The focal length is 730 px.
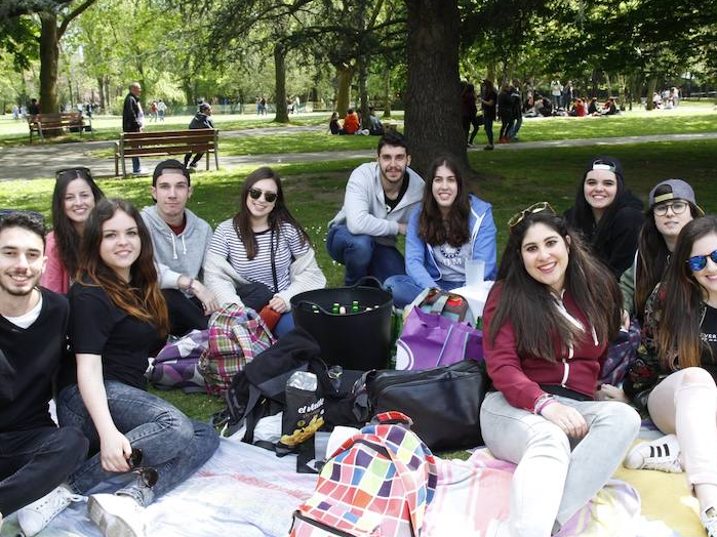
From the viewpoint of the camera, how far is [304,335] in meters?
4.10

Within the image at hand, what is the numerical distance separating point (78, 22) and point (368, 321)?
3014 cm

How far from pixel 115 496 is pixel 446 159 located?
2.98 m

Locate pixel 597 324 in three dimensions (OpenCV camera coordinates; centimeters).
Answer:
(113, 27, 346)

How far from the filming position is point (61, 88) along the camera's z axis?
7285 centimetres

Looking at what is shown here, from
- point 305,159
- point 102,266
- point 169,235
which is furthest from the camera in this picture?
point 305,159

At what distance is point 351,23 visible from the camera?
38.2 ft

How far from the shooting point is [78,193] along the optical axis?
4.55m

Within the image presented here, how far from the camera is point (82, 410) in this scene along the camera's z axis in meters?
3.39

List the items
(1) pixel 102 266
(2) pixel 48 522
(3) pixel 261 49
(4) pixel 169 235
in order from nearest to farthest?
(2) pixel 48 522 < (1) pixel 102 266 < (4) pixel 169 235 < (3) pixel 261 49

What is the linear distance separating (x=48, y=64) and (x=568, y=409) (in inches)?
959

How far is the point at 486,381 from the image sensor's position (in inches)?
145

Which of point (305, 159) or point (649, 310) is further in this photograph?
point (305, 159)

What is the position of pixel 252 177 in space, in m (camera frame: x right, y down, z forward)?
(-0.70, -0.60, 4.91)

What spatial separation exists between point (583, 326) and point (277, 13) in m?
9.53

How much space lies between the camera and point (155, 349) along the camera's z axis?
4650 millimetres

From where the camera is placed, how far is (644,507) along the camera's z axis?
319cm

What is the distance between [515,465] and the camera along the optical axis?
3429 millimetres

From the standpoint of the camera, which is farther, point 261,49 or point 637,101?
point 637,101

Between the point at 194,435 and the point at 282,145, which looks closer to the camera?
the point at 194,435

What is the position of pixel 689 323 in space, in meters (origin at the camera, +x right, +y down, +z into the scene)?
(1.58, 0.26, 3.46)

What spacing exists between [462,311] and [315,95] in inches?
2485

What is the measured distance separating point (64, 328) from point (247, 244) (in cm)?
185
